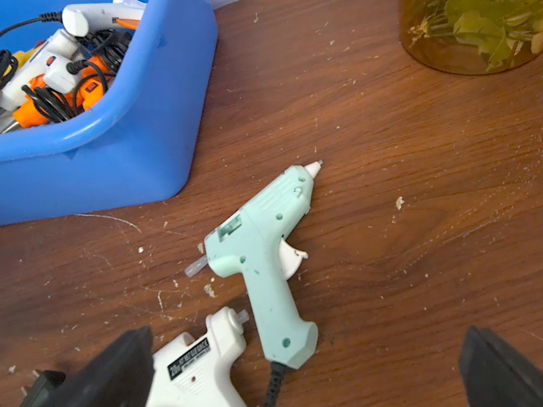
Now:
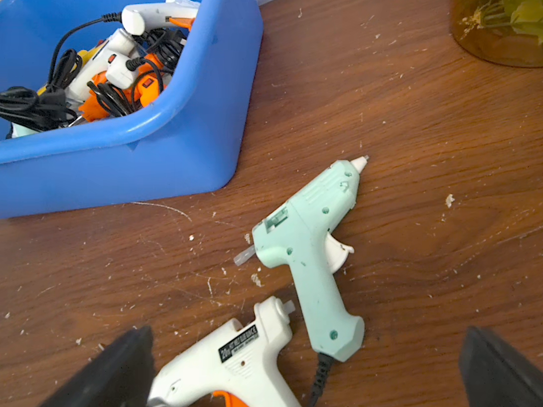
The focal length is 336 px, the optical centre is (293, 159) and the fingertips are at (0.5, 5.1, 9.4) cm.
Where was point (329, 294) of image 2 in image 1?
[282, 302]
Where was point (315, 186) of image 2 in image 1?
[269, 192]
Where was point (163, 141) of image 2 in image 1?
[106, 148]
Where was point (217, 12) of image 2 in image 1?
[164, 14]
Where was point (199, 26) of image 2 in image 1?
[143, 28]
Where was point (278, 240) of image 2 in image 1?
[231, 248]
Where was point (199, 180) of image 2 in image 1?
[148, 189]
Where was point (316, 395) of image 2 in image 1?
[269, 405]
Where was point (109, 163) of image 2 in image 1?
[46, 173]
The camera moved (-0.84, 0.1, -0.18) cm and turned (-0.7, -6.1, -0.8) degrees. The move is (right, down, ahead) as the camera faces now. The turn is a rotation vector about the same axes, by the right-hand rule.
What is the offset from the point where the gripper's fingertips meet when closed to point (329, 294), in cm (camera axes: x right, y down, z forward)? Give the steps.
Same point in image 1: (282, 302)
Lens distortion: small
Without the rotation = (282, 302) rotated by (0.7, 6.1, 0.8) degrees = (316, 298)
Disparity in x = 316 - 329 = -13 px
Pixels from centre = 316 - 293 = 23 px
Depth = (focal length × move right - pixels from centre × move ahead) / disparity = (336 × (-0.84) - 23 × (-0.18)) / (-13) = (-282.24 - (-4.14)) / (-13) = -278.1 / (-13) = 21.4 cm
Right of the camera ≈ 2.3 cm
Down from the camera ≈ 8.1 cm
From the fingertips = (right, down, depth) - fingertips = (2.3, 8.1, 21.4) - (0.5, 5.1, 9.4) = (1.8, 3.0, 12.0) cm
If I closed now, would that point be between the fingertips? no
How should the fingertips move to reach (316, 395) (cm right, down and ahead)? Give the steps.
Same point in image 1: (269, 405)
Lens distortion: small
Without the rotation = (269, 405) rotated by (0.7, 6.1, 0.8) degrees = (302, 398)
Disparity in x = 302 - 316 = -14 px
Pixels from centre = 302 - 293 = 9 px
Depth = (focal length × move right - pixels from centre × move ahead) / disparity = (336 × (-0.84) - 9 × (-0.18)) / (-14) = (-282.24 - (-1.62)) / (-14) = -280.62 / (-14) = 20.0 cm
Right of the camera ≈ 1.4 cm
Down from the camera ≈ 13.2 cm
From the fingertips = (right, down, depth) - fingertips = (1.4, 13.2, 20.0) - (0.5, 5.1, 9.4) = (0.9, 8.1, 10.6) cm
If I closed now, would that point be between the fingertips? no
